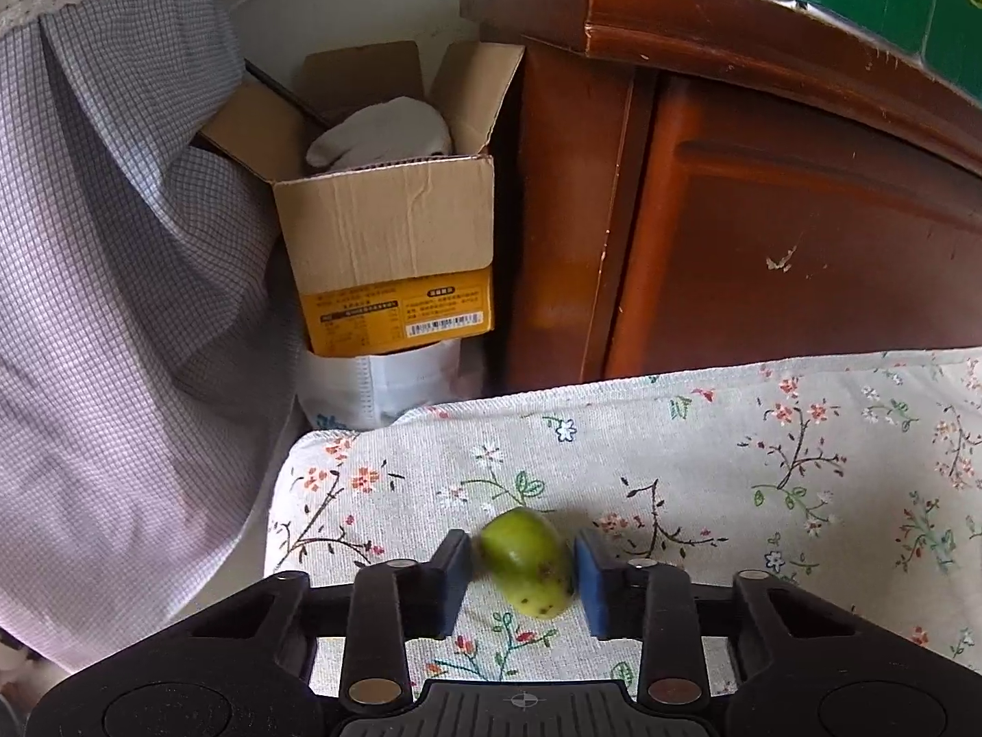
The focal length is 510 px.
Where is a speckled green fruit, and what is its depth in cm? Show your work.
Position in the image: (526, 559)
Edges: (497, 586), (563, 542)
Size in the image = √((563 - 497)² + (586 - 542)²) = 79 px
Real size ≈ 2.3 cm
Distance = focal length × real size / size in the image = 510 × 2.3 / 79 = 14.8 cm
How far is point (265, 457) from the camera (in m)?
0.324
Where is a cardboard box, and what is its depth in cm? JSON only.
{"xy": [389, 247], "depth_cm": 27.2}
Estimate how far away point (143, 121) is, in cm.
15.3
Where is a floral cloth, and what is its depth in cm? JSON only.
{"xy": [858, 478], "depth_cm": 19.7}
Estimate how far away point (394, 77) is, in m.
0.422
